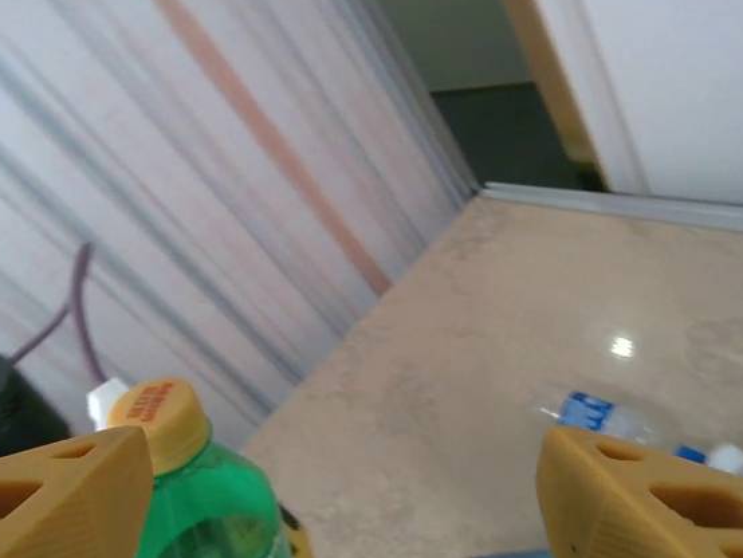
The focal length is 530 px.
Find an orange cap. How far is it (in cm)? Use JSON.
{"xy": [162, 407], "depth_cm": 17.5}
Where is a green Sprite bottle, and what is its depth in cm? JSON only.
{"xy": [213, 531], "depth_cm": 18.7}
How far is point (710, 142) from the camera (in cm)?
66.8
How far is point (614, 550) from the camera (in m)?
0.07
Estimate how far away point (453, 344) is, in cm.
72.5
